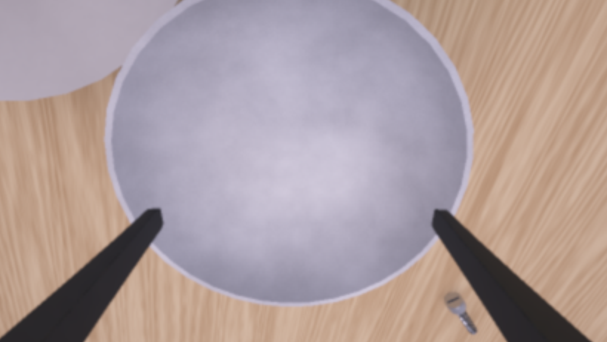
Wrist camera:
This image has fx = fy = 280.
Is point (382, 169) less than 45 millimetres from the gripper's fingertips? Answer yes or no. No.
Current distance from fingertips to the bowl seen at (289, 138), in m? Looks like 0.084 metres.
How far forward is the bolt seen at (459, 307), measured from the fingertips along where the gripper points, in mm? About 74 millimetres.
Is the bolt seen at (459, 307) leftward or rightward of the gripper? I'm going with right.
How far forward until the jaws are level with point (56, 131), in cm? I'd say 8.8 centimetres.
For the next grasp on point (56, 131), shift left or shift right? Pretty sure it's left.
